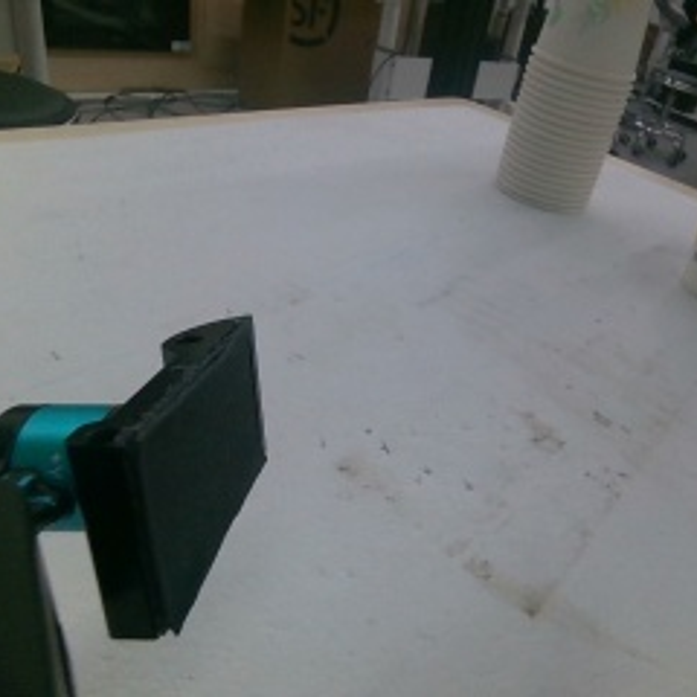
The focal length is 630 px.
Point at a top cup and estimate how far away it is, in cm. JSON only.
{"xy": [590, 36], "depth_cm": 38.7}
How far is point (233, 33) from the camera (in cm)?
264.3
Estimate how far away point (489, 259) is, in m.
0.354
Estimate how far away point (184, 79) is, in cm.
262.1
